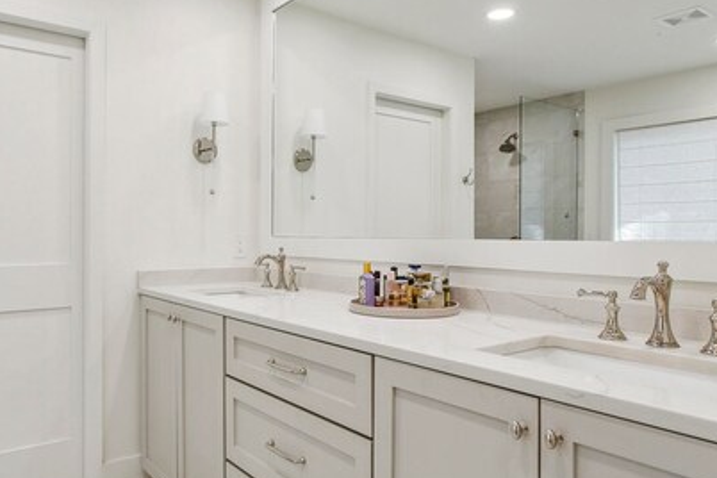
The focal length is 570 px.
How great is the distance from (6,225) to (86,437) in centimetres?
94

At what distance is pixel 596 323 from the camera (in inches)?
63.4

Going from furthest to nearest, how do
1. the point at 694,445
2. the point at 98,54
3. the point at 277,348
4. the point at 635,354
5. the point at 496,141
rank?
1. the point at 98,54
2. the point at 496,141
3. the point at 277,348
4. the point at 635,354
5. the point at 694,445

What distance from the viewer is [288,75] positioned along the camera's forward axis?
106 inches

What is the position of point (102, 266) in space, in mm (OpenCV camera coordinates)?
(-1080, 116, 2281)

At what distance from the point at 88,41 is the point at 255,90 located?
31.8 inches

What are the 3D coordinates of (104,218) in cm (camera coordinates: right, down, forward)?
(-108, -9, 229)

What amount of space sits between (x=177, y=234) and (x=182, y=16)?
100 cm

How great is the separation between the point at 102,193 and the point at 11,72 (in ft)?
1.92

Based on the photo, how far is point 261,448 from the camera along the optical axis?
1.62 meters

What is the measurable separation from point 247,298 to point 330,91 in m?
1.00

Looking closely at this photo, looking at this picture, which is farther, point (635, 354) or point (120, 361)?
point (120, 361)

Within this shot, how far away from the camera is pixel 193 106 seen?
8.50 feet

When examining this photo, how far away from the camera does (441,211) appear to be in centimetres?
203

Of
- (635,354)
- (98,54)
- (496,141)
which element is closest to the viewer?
(635,354)

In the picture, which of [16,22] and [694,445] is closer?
[694,445]

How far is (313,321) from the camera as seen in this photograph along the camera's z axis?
157 centimetres

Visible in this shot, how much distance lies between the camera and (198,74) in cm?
261

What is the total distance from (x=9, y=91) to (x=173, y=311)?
3.63 feet

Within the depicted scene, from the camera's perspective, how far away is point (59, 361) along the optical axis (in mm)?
2250

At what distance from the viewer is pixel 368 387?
1289 mm

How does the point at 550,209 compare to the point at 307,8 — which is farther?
the point at 307,8

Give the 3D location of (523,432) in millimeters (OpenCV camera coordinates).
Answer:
(275, 329, 991)
